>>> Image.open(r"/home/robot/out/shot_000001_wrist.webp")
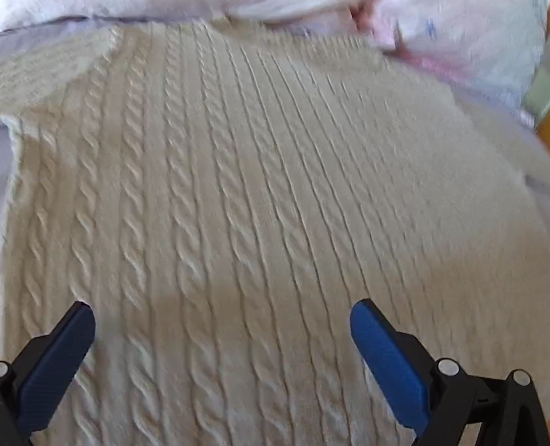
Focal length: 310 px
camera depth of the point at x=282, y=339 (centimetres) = 11.8
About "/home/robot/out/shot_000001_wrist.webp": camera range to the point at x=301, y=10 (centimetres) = 27.1
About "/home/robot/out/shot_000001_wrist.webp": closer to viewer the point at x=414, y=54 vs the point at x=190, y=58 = point at x=190, y=58
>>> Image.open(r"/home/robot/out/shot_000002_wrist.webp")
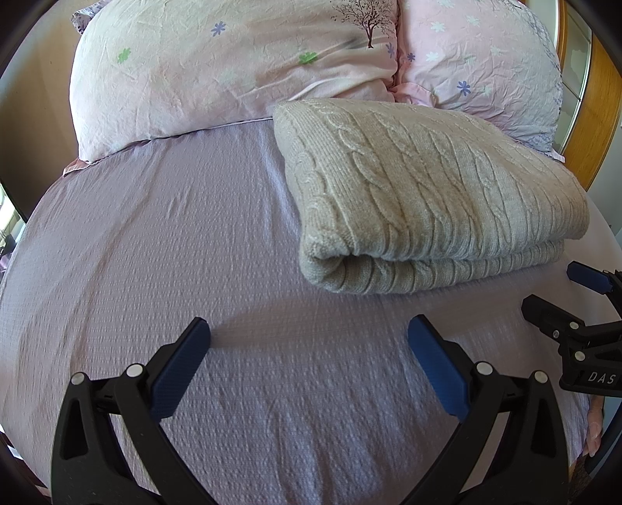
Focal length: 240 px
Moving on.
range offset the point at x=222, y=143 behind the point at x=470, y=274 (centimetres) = 8.6
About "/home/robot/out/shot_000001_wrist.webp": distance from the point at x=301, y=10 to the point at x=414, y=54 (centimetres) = 18.9
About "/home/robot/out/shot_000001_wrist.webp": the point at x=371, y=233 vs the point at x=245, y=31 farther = point at x=245, y=31
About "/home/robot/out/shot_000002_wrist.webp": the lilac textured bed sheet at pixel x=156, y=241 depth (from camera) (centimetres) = 11.8
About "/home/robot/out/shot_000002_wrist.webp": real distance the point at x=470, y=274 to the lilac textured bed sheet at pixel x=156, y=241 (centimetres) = 17.2
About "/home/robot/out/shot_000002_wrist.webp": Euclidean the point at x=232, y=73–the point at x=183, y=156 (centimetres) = 10.5
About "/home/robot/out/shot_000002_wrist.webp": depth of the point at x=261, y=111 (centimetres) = 21.6
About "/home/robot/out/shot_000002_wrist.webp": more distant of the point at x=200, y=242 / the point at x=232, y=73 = point at x=232, y=73
